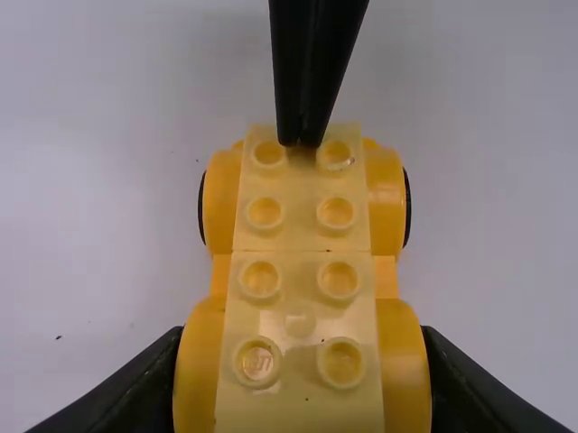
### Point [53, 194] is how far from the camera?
5.2 inches

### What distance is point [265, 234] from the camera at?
3.3 inches

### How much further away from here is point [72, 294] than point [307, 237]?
1.3 inches

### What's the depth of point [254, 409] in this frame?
2.7 inches

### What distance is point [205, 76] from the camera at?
6.2 inches

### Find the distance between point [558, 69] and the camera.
6.1 inches

